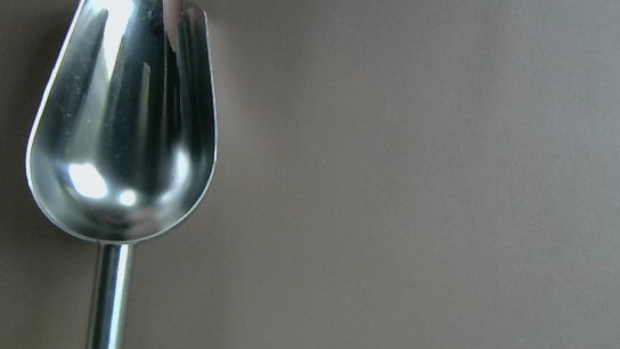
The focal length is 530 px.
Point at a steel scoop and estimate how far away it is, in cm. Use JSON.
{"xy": [120, 160], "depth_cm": 29.8}
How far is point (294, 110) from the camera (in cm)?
32.7
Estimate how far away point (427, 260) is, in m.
0.338
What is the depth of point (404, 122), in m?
0.333
